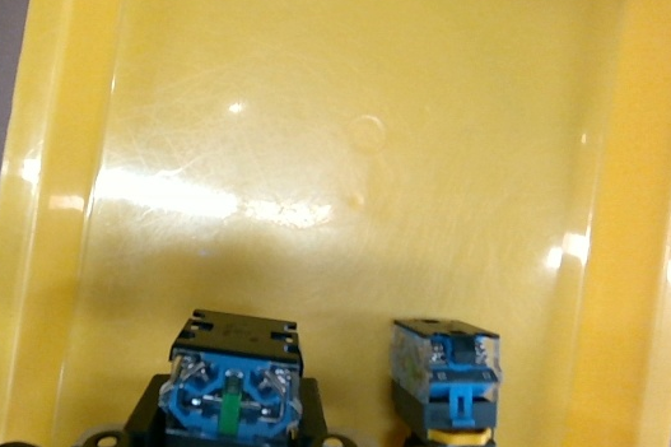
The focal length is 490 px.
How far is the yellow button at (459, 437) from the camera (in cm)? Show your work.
Physical span ≈ 2.2 cm
Edges: (428, 438), (490, 437)
Span in the image = sqrt((490 - 428)^2 + (438 - 437)^2) = 62 px
Distance = focal length * physical span / span in the image = 490 * 2.2 / 62 = 17.4 cm
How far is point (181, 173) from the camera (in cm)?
20.1
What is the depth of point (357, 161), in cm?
20.9
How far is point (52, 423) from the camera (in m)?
0.192
